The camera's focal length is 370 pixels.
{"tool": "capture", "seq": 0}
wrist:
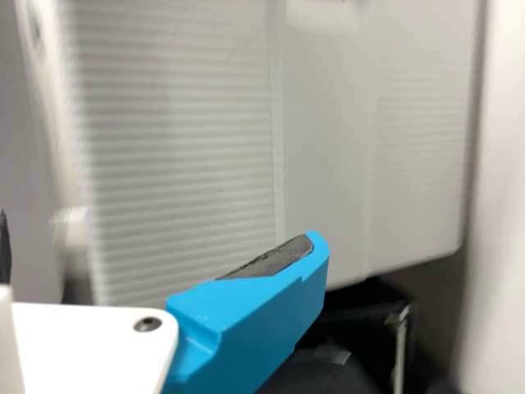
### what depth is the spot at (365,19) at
21.0 centimeters.

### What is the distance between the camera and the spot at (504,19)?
23.8 centimeters.

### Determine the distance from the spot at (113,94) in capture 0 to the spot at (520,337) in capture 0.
32.1 centimeters.

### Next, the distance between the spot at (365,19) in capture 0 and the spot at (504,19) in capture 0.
10.4 centimeters.

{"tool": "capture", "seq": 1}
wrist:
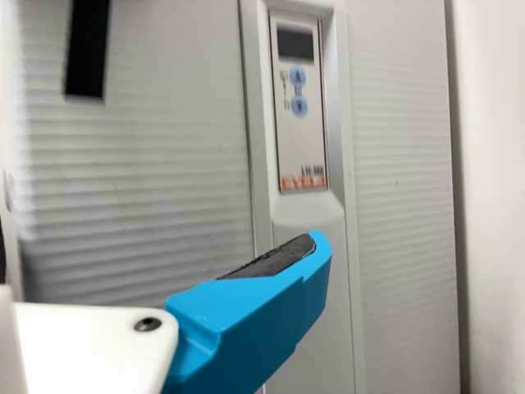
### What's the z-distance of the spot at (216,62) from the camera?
16.3 centimeters.

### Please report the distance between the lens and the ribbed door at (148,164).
15.6 centimeters.

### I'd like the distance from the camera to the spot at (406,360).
20.2 centimeters.

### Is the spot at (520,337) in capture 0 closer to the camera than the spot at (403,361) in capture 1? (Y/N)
N.

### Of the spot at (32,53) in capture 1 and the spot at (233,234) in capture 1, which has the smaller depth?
The spot at (32,53) in capture 1.

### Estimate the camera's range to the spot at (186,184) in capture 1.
16.2 centimeters.

